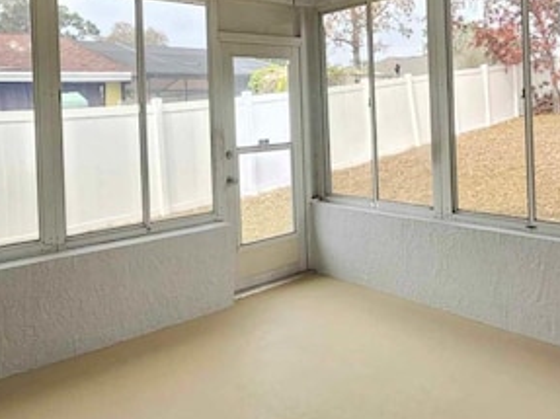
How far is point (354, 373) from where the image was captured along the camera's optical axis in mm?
3289

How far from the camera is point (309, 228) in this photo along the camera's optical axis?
503 centimetres

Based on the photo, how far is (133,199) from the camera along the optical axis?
383 cm

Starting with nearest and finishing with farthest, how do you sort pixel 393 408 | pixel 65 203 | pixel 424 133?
pixel 393 408, pixel 65 203, pixel 424 133

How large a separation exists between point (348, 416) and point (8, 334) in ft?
6.25

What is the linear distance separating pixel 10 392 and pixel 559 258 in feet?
10.5

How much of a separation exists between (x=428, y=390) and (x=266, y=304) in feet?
4.99

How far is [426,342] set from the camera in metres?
3.67

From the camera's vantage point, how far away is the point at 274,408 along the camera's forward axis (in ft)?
9.63

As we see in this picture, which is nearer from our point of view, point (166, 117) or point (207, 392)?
point (207, 392)

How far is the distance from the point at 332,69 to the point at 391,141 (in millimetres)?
847

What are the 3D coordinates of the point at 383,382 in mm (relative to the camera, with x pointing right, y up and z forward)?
(526, -875, 3179)

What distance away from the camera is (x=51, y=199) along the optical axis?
3.39m

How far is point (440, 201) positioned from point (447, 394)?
149cm

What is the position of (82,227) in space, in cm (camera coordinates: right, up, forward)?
(-130, -9, 360)

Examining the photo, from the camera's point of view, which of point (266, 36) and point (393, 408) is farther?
point (266, 36)

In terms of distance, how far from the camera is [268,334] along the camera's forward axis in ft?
12.5

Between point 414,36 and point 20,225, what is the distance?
3.04 metres

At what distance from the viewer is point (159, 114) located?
390 cm

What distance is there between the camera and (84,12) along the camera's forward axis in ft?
11.1

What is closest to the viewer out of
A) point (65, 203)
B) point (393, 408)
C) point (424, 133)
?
point (393, 408)

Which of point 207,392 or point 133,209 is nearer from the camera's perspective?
point 207,392

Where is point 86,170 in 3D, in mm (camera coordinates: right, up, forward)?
(-1277, 271, 3564)
